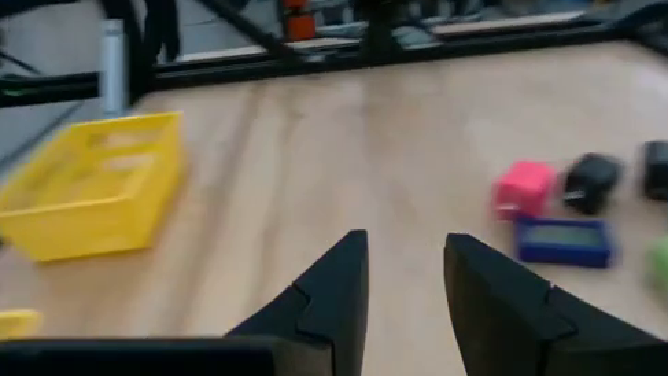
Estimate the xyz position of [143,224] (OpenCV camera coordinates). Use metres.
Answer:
(-0.146, 0.028, 0.354)

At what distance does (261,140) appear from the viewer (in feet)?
1.637

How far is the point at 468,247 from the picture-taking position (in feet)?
0.306

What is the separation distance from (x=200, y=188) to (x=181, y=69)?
34.5cm

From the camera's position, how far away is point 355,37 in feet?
2.340

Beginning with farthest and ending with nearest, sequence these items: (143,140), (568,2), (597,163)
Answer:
(568,2), (143,140), (597,163)

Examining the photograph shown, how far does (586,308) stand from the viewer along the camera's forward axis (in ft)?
0.215

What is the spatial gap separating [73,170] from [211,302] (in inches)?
9.15

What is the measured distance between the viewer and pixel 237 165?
0.458m

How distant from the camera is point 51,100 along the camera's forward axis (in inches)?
27.02

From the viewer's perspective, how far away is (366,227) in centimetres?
35.0

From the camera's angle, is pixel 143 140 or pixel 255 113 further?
pixel 255 113

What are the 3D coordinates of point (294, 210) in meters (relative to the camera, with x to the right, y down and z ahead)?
(-0.033, 0.019, 0.380)

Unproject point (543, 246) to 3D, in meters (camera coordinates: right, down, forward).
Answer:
(0.138, 0.038, 0.287)

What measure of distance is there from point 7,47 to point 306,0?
2.174 m

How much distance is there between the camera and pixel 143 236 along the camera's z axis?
356mm

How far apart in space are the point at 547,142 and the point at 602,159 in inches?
3.77

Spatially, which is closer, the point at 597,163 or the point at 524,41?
the point at 597,163

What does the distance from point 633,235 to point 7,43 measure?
2.692 ft

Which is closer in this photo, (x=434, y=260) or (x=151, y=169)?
(x=434, y=260)

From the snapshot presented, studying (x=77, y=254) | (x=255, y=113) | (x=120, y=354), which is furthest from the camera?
(x=255, y=113)

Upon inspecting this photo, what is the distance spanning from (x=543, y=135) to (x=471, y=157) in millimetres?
85

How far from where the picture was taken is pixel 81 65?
2.339ft
